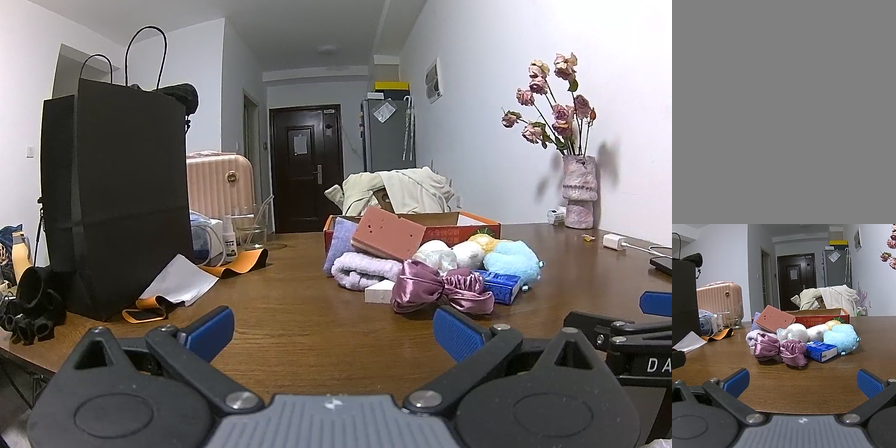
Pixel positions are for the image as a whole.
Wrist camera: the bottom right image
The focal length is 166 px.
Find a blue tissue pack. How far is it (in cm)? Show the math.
Location: (821, 351)
Edges: (806, 348), (835, 355)
Apparent size = √((835 - 806)² + (355 - 348)²) = 30 px
Physical size ≈ 6.6 cm
Distance = focal length · physical size / apparent size = 166 · 6.6 / 30 = 36.5 cm
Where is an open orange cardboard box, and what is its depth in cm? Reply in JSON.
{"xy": [821, 316], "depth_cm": 51.6}
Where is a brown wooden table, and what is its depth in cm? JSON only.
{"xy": [881, 348], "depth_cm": 38.8}
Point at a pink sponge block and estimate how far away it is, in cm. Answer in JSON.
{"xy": [774, 322], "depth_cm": 47.0}
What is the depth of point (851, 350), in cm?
37.2
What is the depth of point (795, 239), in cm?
443.6
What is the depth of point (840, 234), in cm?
345.9
